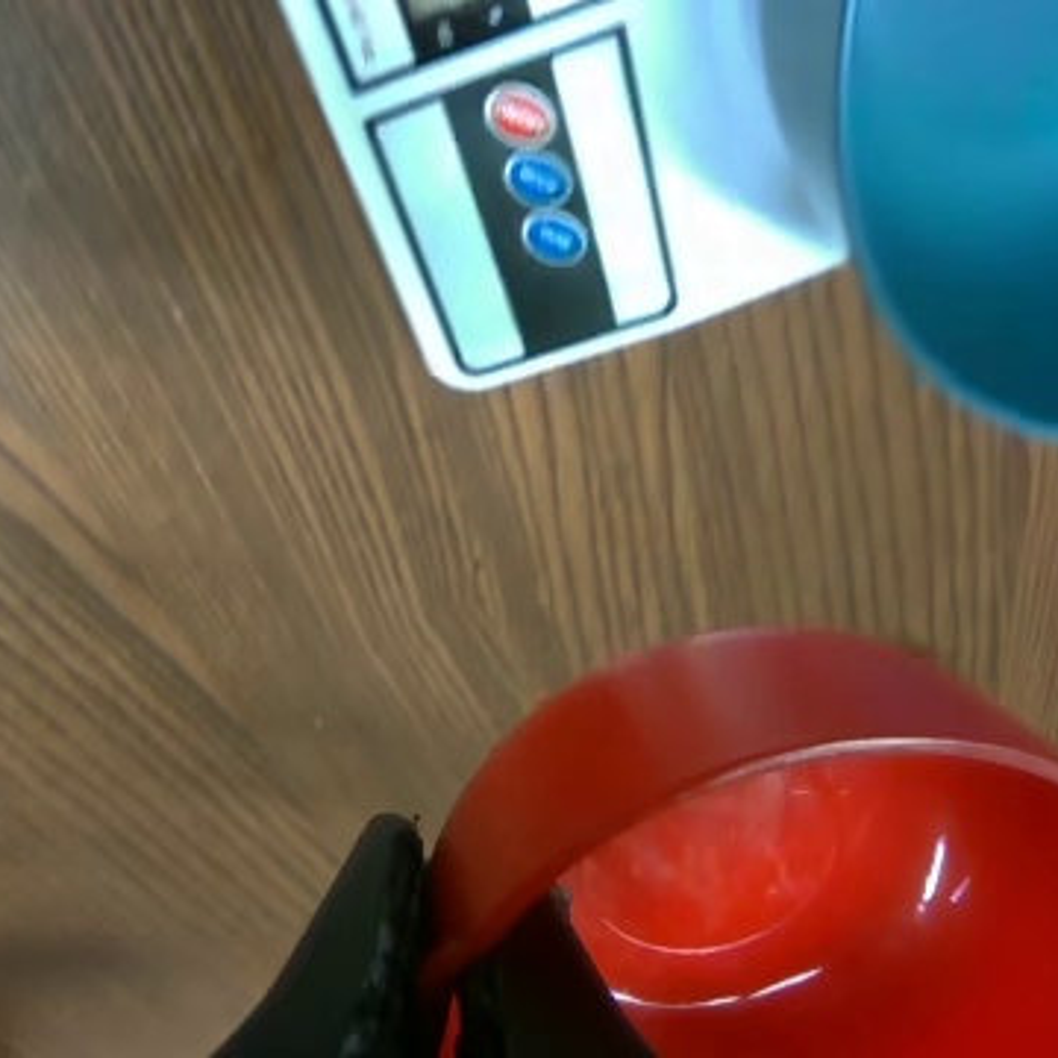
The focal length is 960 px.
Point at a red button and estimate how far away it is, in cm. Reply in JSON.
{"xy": [524, 119], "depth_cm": 19.9}
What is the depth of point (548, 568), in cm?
30.8
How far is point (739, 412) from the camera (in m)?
0.284
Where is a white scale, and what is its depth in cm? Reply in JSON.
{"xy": [589, 136], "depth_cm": 20.3}
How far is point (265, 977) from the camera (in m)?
0.431
